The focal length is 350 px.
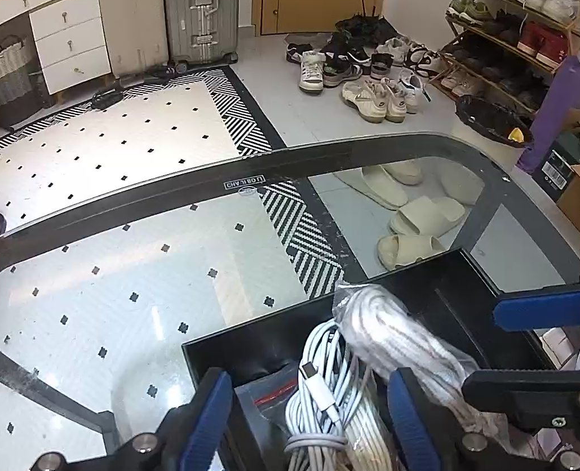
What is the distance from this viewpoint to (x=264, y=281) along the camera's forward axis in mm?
784

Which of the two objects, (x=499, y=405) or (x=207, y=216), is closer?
(x=499, y=405)

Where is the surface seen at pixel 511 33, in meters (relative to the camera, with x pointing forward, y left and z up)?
(1.098, -0.932, 0.937)

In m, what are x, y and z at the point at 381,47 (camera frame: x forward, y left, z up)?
(1.789, -0.512, 1.133)

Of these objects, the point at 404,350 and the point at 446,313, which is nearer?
the point at 404,350

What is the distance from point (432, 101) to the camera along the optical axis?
1.52 m

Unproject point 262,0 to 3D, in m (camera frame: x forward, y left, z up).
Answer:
(1.846, 0.194, 1.523)

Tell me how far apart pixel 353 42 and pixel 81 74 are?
145.8 cm

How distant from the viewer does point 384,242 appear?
0.84 meters

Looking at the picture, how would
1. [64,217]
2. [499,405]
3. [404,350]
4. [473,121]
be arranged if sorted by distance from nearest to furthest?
[499,405]
[404,350]
[64,217]
[473,121]

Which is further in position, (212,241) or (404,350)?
(212,241)

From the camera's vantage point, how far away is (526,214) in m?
0.37

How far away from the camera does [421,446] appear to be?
0.234ft

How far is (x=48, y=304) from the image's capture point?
2.319 ft

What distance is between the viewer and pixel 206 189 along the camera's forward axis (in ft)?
1.14

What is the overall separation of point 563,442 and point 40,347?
93.7 cm

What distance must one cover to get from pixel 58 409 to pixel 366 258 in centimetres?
72.9

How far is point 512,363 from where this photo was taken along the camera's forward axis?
0.553 ft

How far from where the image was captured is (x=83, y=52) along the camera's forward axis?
1280mm

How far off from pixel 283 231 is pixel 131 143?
706 millimetres

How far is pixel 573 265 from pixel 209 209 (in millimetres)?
837

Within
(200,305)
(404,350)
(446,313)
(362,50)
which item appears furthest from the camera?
(362,50)

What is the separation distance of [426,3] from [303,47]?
3.026ft
